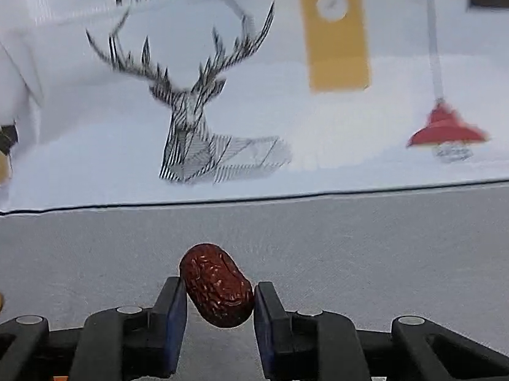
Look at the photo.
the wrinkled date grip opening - 1.8cm.
